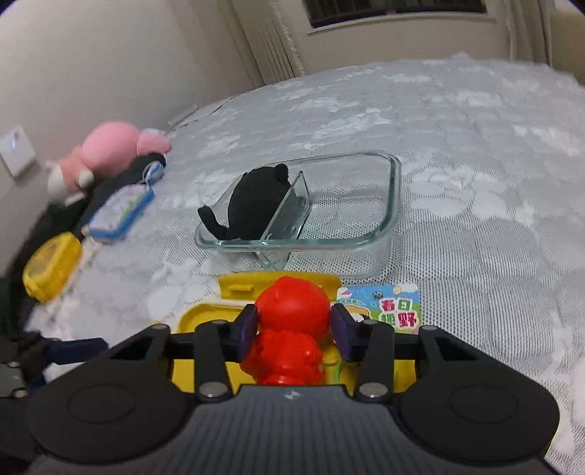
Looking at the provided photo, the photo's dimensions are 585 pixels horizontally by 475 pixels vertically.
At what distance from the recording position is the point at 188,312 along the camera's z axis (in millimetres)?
240

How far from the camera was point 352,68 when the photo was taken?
936mm

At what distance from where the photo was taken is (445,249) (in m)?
0.210

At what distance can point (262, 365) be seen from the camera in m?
0.119

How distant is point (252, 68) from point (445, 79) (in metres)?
1.705

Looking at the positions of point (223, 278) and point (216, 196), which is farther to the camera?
point (216, 196)

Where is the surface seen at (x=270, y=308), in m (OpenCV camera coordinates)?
(-0.011, 0.031, 0.134)

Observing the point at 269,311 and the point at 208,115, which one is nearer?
the point at 269,311

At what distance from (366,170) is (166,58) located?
1.438 m

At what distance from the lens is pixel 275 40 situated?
62.84 inches

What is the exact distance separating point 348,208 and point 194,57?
1613 millimetres

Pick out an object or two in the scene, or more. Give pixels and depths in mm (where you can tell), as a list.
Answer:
- yellow snap-lock plastic lid [205,316]
- black plush toy [256,201]: 262 mm
- clear glass divided container [392,205]

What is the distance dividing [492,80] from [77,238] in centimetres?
114.5

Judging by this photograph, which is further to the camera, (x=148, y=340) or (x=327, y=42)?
(x=327, y=42)

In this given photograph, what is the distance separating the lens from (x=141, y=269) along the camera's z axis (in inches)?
13.52

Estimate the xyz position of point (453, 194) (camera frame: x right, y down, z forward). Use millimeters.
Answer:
(174, -57, 254)

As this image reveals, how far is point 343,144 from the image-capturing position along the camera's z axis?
16.32 inches

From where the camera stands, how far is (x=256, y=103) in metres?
0.896
